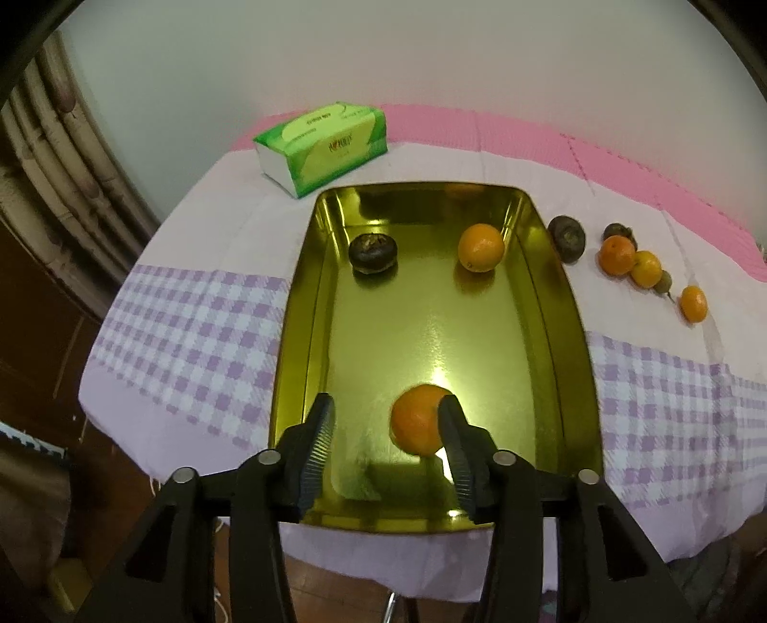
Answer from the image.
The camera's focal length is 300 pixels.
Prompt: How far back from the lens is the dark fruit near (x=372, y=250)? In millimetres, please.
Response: 220 mm.

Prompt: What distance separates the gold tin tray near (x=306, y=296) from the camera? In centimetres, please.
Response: 19.7 cm.

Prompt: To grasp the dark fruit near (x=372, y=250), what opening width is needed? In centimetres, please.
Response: 3.8 cm.

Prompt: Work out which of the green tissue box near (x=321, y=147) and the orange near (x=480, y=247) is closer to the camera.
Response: The orange.

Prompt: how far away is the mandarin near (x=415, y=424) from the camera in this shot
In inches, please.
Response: 5.9 in.

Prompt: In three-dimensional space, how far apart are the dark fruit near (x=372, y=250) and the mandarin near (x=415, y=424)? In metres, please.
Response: 0.132 m.

